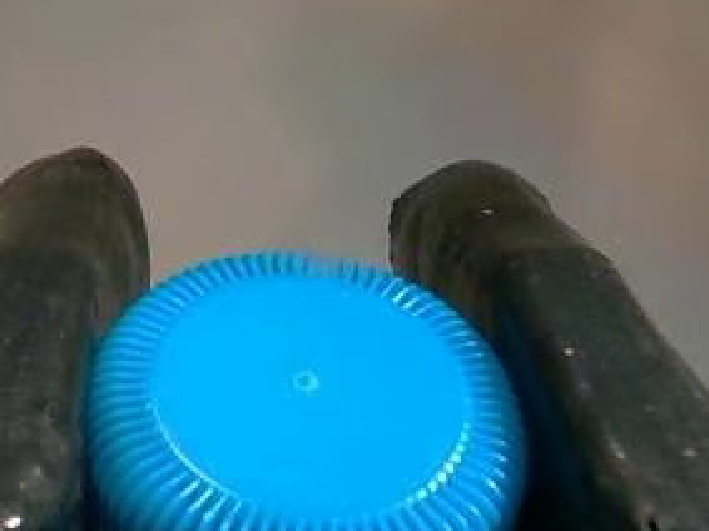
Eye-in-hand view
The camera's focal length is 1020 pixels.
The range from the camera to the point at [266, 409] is 2.7 inches.
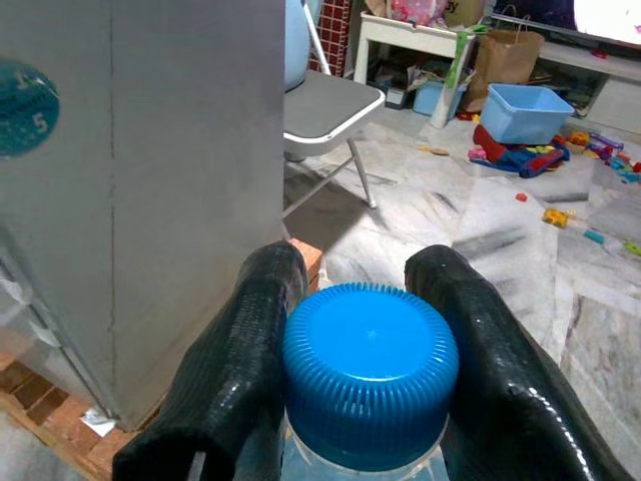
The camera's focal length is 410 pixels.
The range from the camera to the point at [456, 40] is 65.9 inches.
